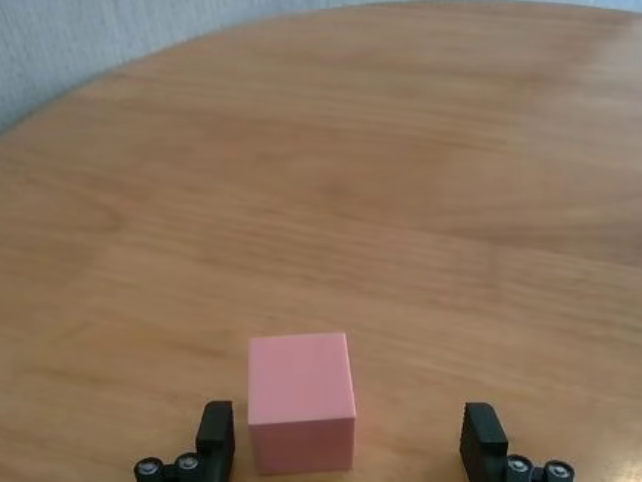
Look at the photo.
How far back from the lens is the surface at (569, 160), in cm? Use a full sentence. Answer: The surface at (569, 160) sits 30.1 cm from the camera.
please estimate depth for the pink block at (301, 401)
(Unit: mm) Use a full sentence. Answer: Seen from the camera, the pink block at (301, 401) lies at a depth of 158 mm.
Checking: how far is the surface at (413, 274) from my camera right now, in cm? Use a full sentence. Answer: The surface at (413, 274) has a depth from the camera of 24.0 cm.
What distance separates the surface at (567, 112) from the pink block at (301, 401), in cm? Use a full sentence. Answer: The pink block at (301, 401) lies at a distance from the surface at (567, 112) of about 26.3 cm.
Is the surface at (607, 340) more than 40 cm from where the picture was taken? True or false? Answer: false
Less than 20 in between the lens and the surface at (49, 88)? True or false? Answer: true
